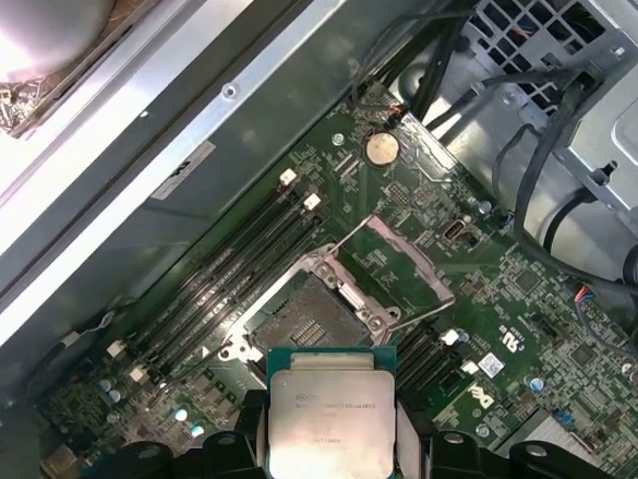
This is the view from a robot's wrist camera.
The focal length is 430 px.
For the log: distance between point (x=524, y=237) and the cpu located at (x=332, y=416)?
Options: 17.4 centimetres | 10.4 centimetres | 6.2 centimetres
17.4 centimetres
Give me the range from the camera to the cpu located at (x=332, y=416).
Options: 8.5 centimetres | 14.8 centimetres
14.8 centimetres
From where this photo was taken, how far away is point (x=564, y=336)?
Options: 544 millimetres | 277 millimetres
277 millimetres
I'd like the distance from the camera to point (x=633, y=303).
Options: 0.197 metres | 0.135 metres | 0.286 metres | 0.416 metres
0.286 metres
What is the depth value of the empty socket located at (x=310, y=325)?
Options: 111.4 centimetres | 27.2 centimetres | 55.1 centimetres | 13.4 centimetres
27.2 centimetres
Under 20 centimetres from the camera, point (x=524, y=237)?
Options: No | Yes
No
